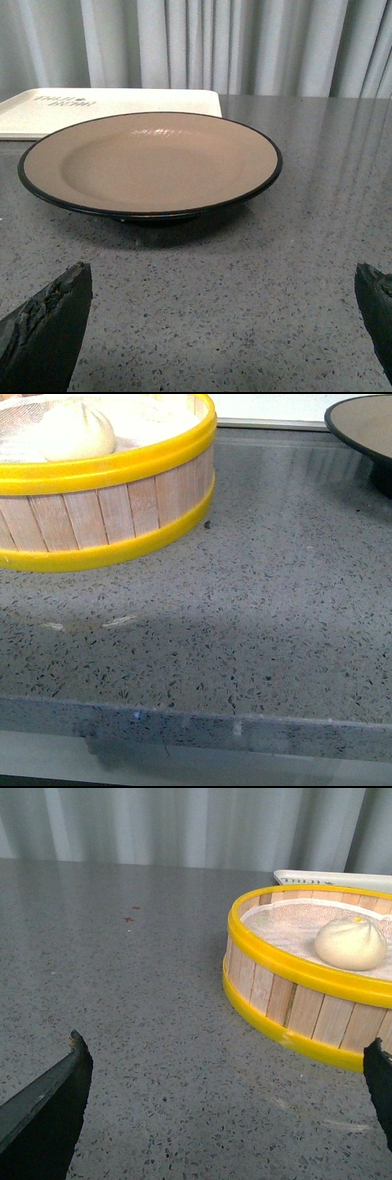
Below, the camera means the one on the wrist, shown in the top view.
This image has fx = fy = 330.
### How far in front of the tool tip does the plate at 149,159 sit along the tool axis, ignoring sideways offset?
0.231m

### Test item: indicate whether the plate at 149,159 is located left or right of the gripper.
left

